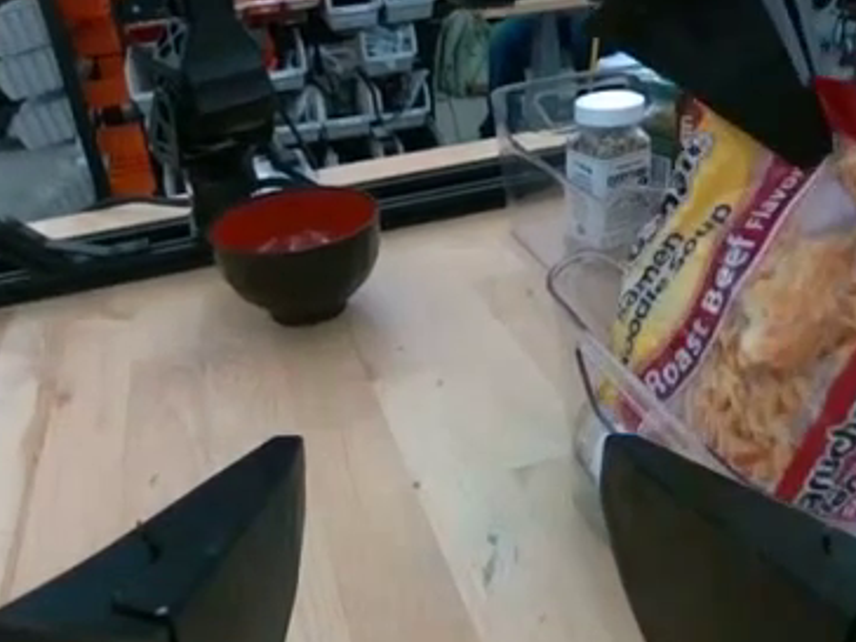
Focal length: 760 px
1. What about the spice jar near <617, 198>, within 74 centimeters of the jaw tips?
yes
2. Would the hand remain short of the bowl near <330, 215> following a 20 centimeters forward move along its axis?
yes
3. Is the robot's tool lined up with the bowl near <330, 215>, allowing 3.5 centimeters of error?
no
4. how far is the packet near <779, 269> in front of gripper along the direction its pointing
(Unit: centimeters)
12 centimeters
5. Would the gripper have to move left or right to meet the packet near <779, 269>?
right
